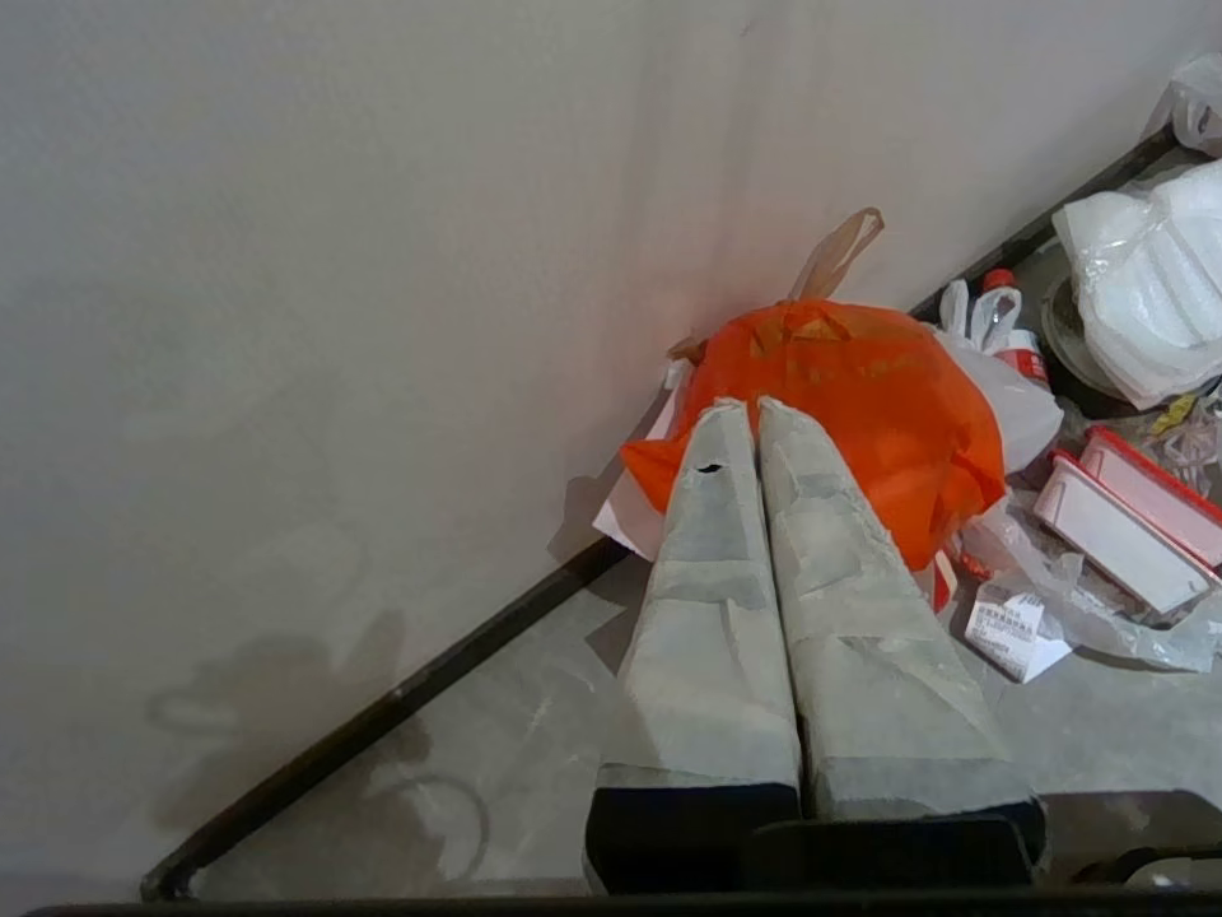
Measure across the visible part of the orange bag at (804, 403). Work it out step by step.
Physical size ≈ 20.1 cm
Edge pixels: (732, 320), (933, 552)
Size in pixels = √((933 − 732)² + (552 − 320)²) = 307 px
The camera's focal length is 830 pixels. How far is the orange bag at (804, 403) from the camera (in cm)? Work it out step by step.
Depth = focal length × physical size / size in pixels = 830 × 20.1 / 307 = 54.3 cm
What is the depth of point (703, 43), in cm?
40.1
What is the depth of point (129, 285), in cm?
30.2
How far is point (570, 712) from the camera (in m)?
0.731
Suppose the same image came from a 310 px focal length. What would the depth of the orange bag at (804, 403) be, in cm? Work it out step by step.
Depth = focal length × physical size / size in pixels = 310 × 20.1 / 307 = 20.3 cm
